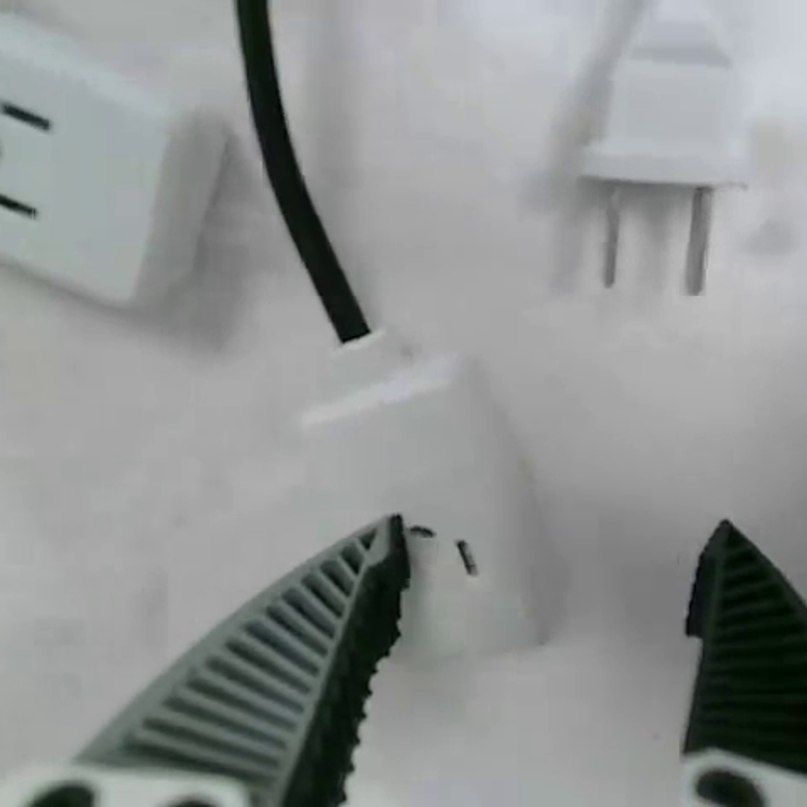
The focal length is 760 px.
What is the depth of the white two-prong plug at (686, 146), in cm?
10.3
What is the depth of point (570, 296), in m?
0.117
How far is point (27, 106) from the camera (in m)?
0.089
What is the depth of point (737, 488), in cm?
13.1
